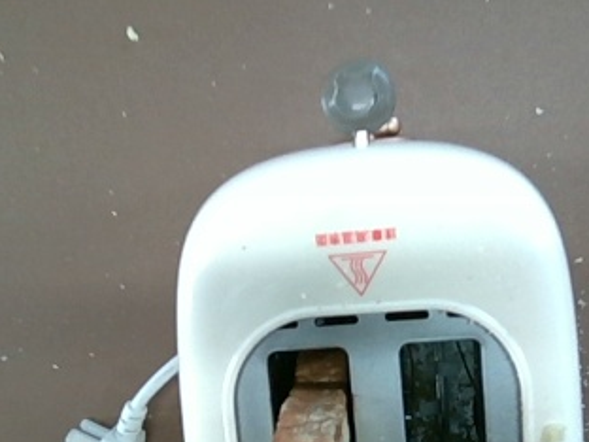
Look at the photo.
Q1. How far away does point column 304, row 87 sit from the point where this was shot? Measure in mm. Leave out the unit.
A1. 381

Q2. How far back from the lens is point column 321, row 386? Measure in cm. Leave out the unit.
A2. 23.3

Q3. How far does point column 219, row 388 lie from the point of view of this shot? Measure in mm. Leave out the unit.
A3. 229

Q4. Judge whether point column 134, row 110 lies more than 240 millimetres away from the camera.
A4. Yes.

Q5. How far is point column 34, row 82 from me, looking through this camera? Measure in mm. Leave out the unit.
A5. 401

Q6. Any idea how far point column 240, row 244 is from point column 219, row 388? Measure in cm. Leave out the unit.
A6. 4.6

